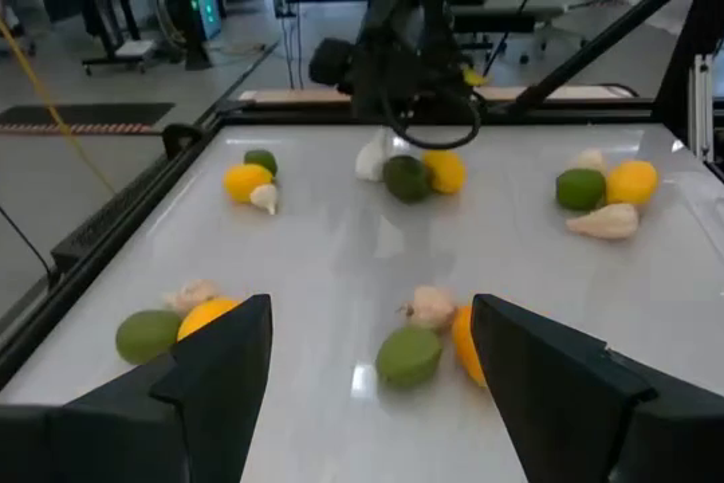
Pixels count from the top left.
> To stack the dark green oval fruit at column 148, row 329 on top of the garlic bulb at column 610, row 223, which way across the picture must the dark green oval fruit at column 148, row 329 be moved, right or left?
right
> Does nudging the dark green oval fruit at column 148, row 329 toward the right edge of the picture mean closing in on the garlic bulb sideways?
yes
